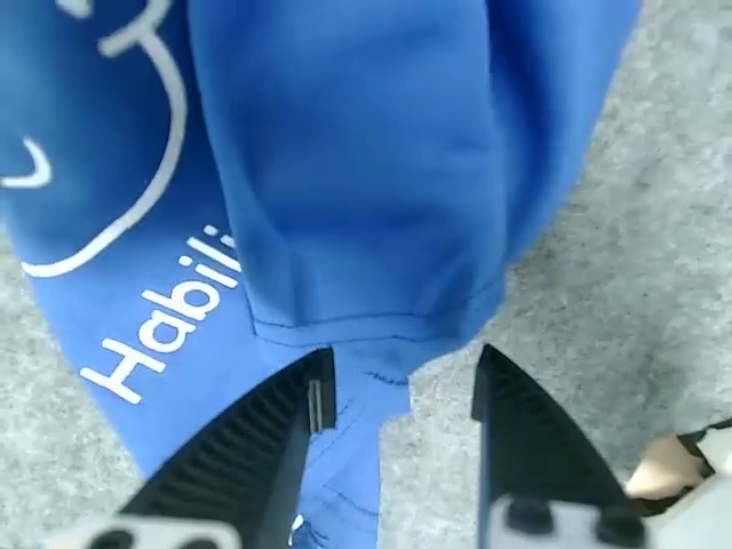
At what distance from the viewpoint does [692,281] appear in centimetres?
18.4

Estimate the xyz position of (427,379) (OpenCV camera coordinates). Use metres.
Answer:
(0.026, 0.039, 0.187)

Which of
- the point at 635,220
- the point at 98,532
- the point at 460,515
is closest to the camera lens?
the point at 98,532

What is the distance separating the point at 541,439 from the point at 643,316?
4.65 inches

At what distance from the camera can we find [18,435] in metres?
0.183

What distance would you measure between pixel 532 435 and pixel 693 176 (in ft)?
0.361

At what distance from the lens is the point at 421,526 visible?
0.236m

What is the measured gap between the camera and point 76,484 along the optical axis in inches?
7.85

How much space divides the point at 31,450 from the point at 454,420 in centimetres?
15.6

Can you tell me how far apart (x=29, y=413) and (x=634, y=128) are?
0.211 m

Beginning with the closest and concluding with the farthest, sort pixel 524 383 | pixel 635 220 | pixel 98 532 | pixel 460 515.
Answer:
pixel 98 532 → pixel 524 383 → pixel 635 220 → pixel 460 515

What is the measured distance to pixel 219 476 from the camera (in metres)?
0.089

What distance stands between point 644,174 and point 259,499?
0.458 ft

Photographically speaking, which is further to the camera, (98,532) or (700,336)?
(700,336)

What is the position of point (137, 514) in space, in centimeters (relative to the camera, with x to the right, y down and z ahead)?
(-3.3, 3.7, 7.9)

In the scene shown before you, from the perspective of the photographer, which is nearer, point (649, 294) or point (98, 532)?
point (98, 532)

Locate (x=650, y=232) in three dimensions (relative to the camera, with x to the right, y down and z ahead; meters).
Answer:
(0.095, -0.012, 0.168)

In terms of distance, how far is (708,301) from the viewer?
0.626ft

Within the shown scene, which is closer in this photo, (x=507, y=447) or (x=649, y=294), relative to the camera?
(x=507, y=447)

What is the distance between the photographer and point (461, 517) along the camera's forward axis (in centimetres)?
23.6

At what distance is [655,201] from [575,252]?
27 millimetres

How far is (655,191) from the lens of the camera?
0.159 metres

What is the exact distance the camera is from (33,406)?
17.7 centimetres
